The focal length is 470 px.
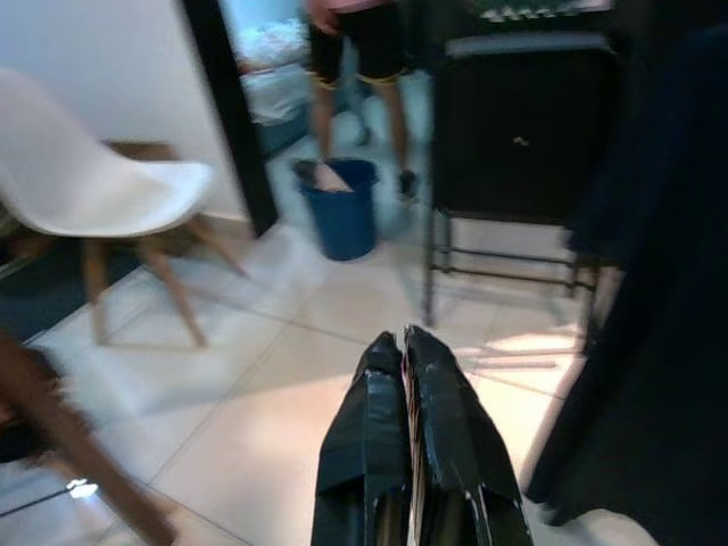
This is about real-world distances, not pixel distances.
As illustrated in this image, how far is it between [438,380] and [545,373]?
1015 millimetres

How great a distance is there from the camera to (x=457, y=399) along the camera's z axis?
0.249 feet

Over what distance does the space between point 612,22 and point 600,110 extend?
6.42 inches

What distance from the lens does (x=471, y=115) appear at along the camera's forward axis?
0.957 metres

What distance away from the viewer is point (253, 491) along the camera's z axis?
0.890 metres

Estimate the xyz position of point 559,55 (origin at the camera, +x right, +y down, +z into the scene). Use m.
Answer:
(0.383, -0.426, 0.882)

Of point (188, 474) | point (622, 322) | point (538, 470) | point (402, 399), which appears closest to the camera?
point (402, 399)

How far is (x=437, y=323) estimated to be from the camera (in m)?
1.149

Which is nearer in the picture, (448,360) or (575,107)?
(448,360)

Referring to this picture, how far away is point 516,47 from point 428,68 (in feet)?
0.621

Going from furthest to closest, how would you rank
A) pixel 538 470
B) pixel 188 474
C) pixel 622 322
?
pixel 188 474 > pixel 538 470 > pixel 622 322

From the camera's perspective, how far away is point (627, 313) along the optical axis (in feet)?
1.460

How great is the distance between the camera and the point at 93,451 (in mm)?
670

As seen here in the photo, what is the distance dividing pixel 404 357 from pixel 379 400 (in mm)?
17

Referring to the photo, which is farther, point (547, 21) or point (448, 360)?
point (547, 21)

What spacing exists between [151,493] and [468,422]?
1.030 m

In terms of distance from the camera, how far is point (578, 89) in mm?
896

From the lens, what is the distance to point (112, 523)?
0.871 m

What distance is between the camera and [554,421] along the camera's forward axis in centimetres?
58.7

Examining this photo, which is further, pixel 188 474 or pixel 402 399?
pixel 188 474

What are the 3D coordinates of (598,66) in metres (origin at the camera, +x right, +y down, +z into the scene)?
(0.458, -0.402, 0.875)

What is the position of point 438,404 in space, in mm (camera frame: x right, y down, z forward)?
(12, 22, 75)
